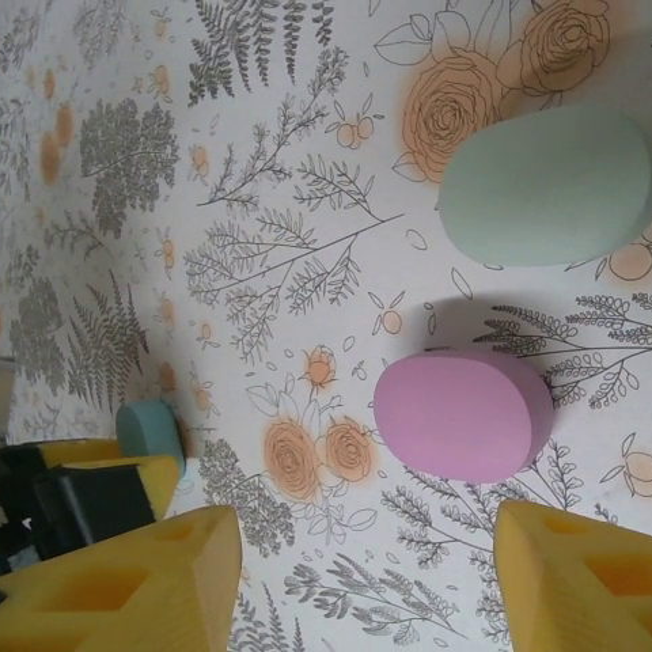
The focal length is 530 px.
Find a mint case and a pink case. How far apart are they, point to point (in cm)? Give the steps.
Mint case: pixel (546, 184), depth: about 13.9 cm
Pink case: pixel (463, 413), depth: about 16.4 cm
Gap across the image: about 6.7 cm
Depth gap = 16.4 - 13.9 = 2.5 cm
Distance = sqrt(gap across the image^2 + depth gap^2) = sqrt(6.7^2 + 2.5^2) = 7.2 cm
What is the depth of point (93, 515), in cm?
26.4
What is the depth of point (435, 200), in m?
0.190
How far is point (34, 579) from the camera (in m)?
0.066
